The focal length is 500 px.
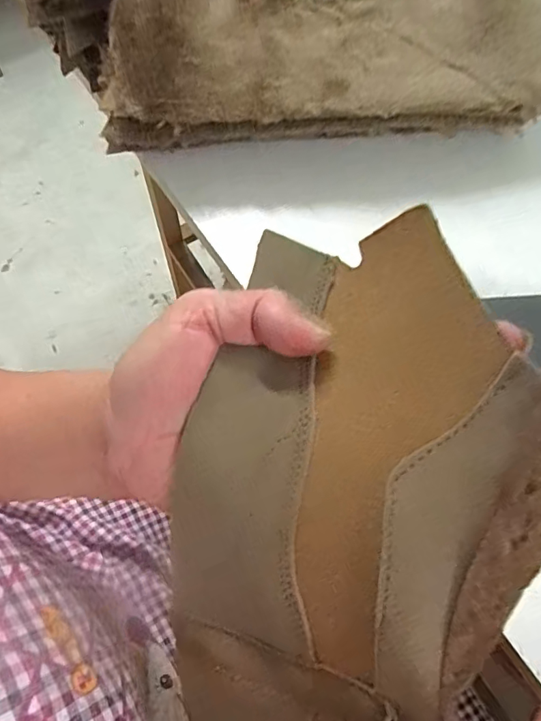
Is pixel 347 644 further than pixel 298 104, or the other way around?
pixel 298 104

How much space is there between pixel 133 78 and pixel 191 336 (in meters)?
0.284

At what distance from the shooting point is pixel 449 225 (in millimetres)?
435

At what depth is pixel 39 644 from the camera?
19.8cm

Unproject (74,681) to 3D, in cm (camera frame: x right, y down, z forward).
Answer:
(-7.9, 13.0, 19.7)

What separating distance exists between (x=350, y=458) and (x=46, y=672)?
14.7cm

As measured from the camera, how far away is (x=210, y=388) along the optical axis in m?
0.193

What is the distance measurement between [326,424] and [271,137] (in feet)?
1.072

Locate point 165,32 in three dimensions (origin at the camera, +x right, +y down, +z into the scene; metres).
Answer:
(-0.078, -0.241, 0.377)

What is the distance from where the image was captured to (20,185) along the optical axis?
4.527 ft

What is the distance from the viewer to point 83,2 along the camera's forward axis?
421 millimetres

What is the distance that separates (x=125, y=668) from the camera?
23.0cm

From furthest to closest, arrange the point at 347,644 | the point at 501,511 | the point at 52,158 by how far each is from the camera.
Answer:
the point at 52,158, the point at 347,644, the point at 501,511

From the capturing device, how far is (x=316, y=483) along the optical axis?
16.9 centimetres

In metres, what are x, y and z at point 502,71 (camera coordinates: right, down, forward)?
(0.177, -0.220, 0.398)

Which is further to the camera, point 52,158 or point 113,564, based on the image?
point 52,158

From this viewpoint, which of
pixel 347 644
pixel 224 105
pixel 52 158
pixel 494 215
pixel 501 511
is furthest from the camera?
pixel 52 158

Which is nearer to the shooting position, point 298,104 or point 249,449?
point 249,449

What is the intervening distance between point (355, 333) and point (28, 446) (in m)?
0.150

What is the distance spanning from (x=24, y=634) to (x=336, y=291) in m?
0.187

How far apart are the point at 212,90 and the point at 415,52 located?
0.158 meters

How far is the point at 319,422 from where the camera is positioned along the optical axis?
17.7 cm

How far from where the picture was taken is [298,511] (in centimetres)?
17.0
